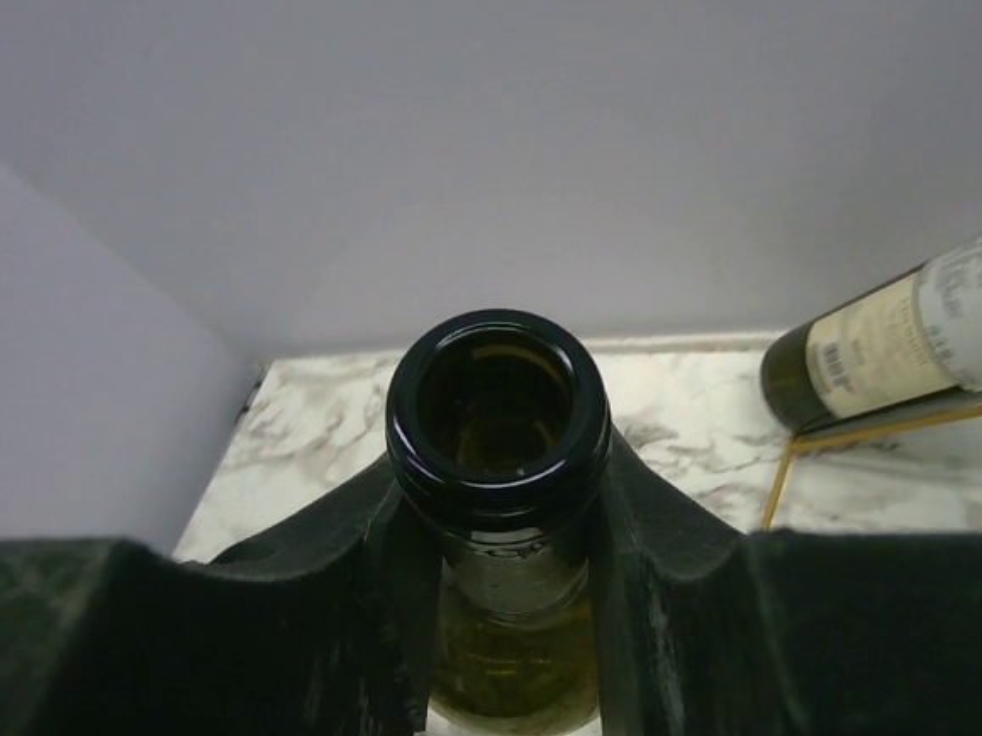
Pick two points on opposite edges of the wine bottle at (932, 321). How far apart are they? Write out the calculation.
Physical size ≈ 6.3 cm
Edges: (915, 269), (957, 396)
Size in pixels = √((957 − 915)² + (396 − 269)²) = 134 px
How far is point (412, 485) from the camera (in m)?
0.09
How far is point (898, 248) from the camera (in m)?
0.41
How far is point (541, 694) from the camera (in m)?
0.14
